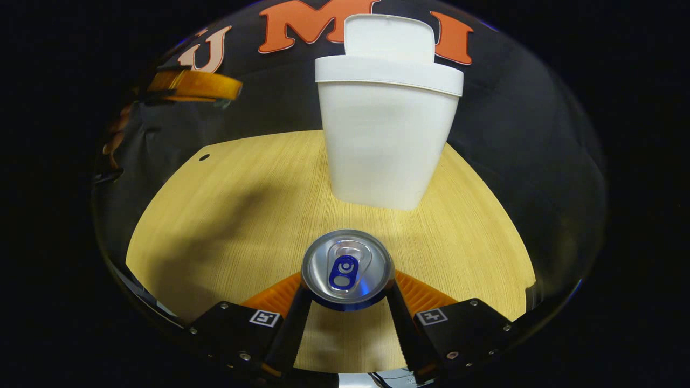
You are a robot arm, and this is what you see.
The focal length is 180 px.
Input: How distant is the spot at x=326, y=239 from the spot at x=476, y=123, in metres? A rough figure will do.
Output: roughly 0.69 metres
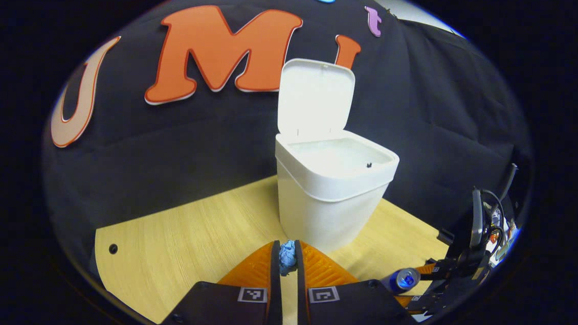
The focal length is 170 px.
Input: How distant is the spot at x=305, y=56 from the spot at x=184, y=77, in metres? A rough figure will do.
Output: roughly 0.35 metres
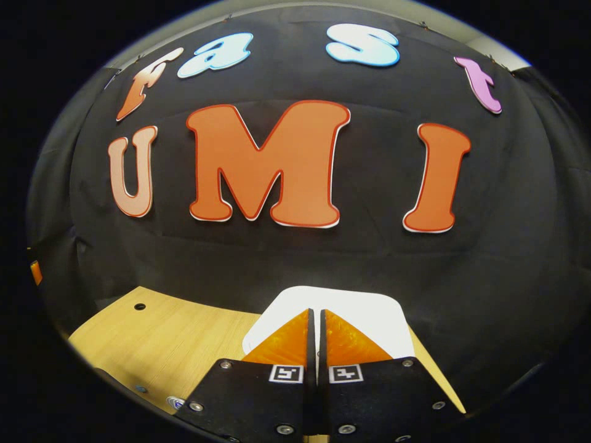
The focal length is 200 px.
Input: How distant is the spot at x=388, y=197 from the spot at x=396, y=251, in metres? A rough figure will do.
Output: roughly 0.17 metres
